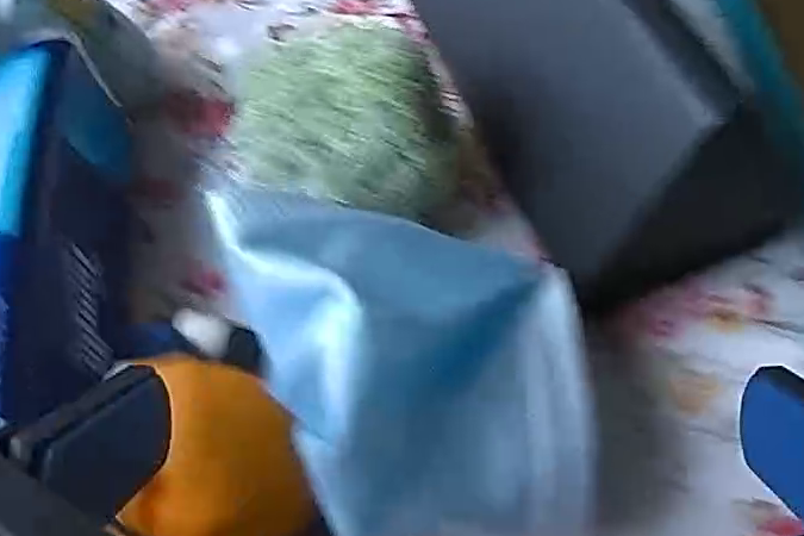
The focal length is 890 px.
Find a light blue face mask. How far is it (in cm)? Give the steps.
Pixel: (429, 350)
Endpoints: (263, 374), (585, 349)
Apparent span = √((585 − 263)² + (374 − 349)²) = 323 px
True span ≈ 6.5 cm
Depth = focal length × true span / apparent span = 890 × 6.5 / 323 = 17.9 cm
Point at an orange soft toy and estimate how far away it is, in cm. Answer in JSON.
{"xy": [214, 469], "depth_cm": 16.7}
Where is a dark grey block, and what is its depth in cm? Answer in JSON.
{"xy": [584, 64], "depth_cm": 21.3}
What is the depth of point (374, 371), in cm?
16.0
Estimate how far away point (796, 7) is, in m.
0.30
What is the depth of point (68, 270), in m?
0.22
